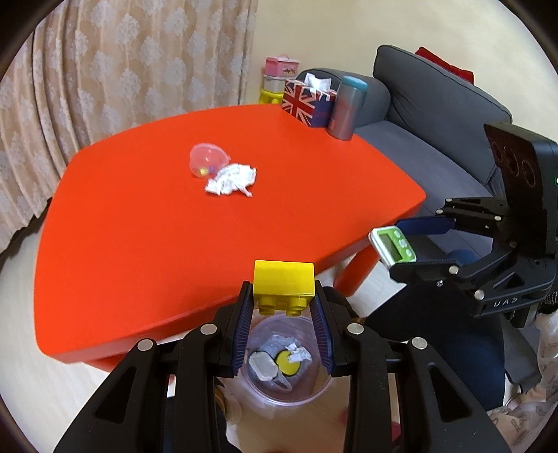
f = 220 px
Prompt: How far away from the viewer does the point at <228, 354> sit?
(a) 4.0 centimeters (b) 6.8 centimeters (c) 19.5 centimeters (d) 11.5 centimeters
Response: b

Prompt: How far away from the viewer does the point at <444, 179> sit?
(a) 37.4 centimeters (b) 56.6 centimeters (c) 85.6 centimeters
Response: b

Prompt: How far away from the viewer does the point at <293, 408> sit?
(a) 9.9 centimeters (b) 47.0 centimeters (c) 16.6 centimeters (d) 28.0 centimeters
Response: b

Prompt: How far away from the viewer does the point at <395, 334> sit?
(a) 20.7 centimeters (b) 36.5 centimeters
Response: b

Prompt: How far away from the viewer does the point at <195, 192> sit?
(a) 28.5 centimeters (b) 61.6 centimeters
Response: a

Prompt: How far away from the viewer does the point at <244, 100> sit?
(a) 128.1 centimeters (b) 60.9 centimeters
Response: a

